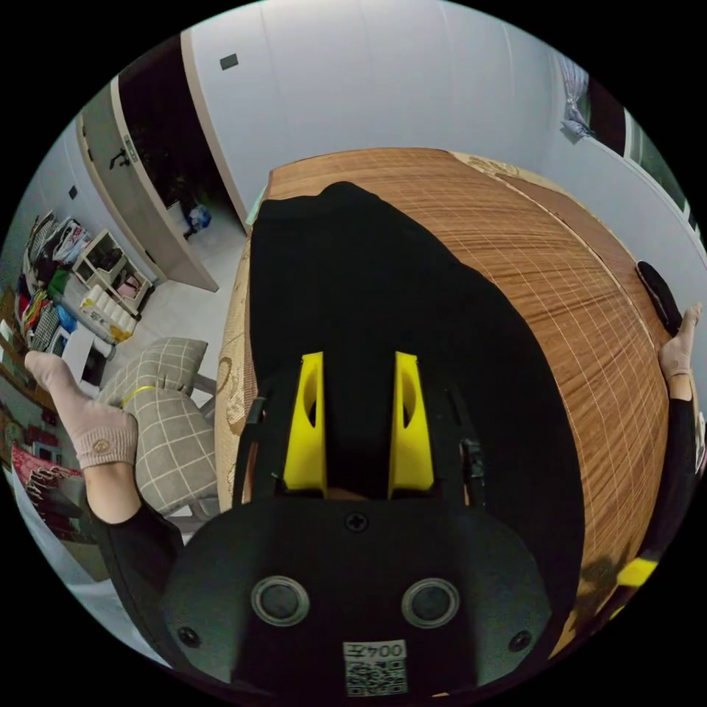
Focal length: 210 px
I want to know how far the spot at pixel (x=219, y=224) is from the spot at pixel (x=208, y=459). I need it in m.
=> Roughly 2.641 meters in a straight line.
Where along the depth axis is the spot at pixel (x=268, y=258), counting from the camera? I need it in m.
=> The camera is 0.246 meters from the spot at pixel (x=268, y=258).
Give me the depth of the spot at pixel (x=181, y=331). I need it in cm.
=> 106.1 centimeters.
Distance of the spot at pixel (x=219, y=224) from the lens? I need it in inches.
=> Somewhere near 68.5 inches.
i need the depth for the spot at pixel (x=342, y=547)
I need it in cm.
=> About 4.0 centimeters.
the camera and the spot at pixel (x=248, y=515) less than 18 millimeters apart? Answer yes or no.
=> No
